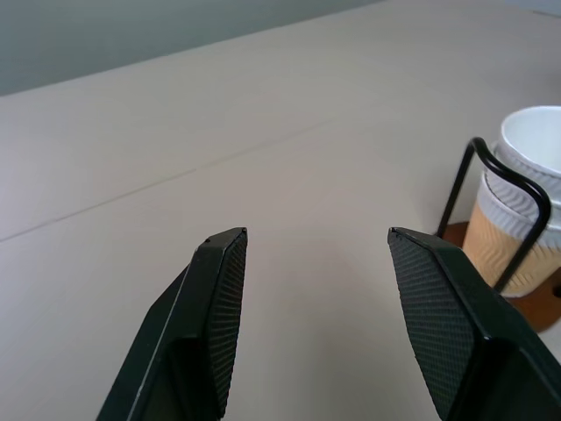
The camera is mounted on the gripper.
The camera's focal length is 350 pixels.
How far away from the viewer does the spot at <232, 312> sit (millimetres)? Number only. 78
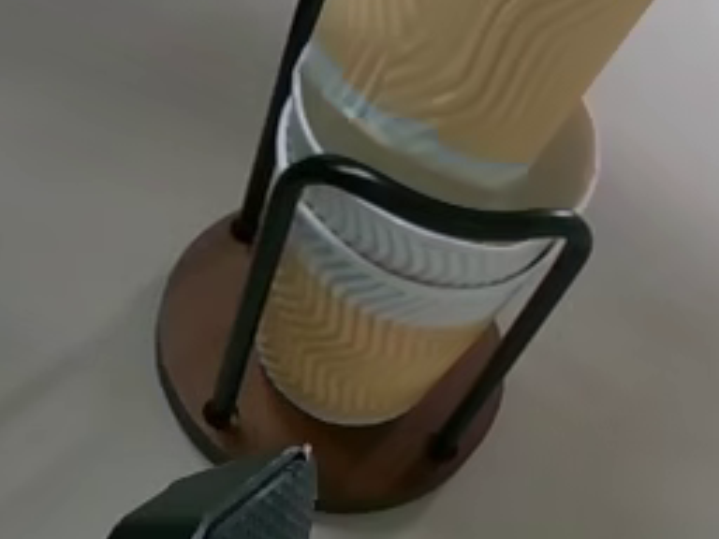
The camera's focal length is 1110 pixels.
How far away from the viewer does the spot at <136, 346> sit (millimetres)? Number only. 317
